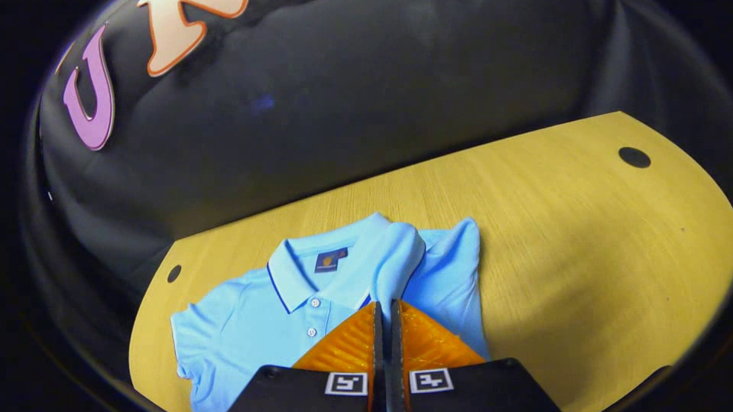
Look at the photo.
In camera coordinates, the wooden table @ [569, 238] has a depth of 176mm.
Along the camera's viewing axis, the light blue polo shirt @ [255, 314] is 237mm out.
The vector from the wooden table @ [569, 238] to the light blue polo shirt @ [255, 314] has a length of 347mm.
